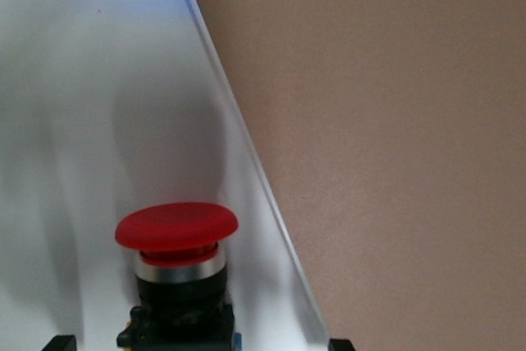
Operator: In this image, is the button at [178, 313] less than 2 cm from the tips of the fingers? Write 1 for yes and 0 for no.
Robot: 0
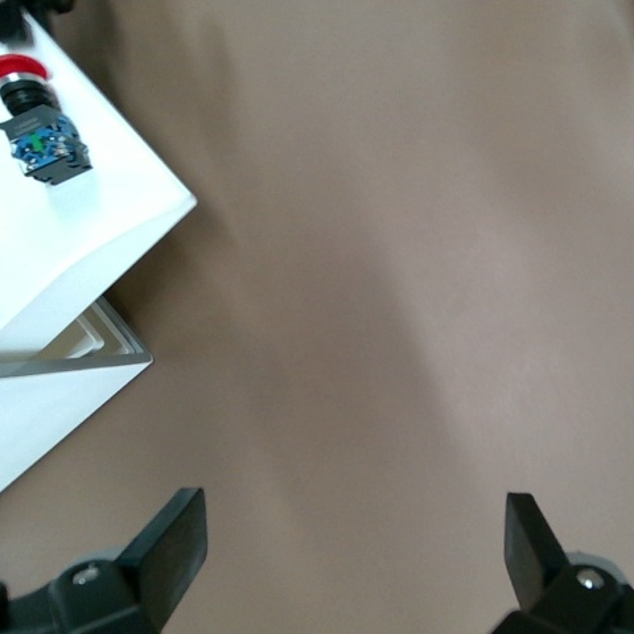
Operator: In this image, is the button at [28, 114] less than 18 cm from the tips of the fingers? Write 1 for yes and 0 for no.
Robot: 0
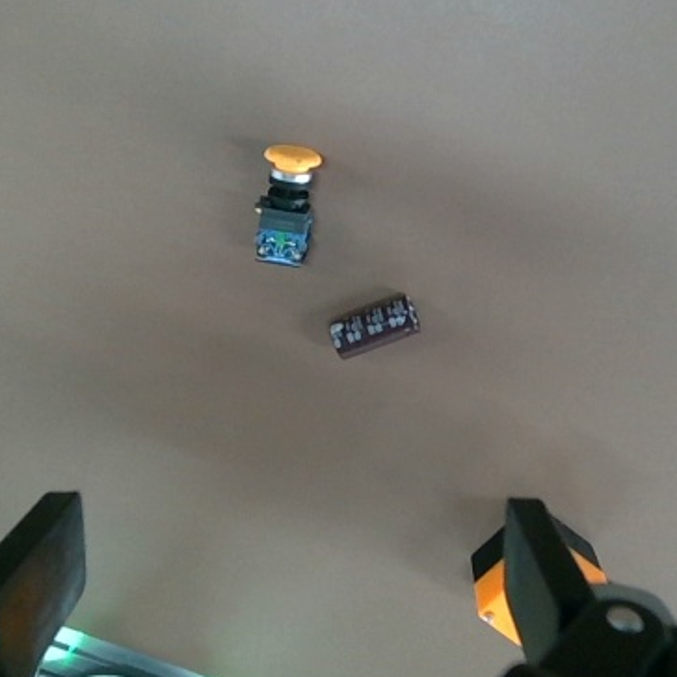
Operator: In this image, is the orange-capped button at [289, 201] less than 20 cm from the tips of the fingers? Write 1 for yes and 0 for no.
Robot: 0
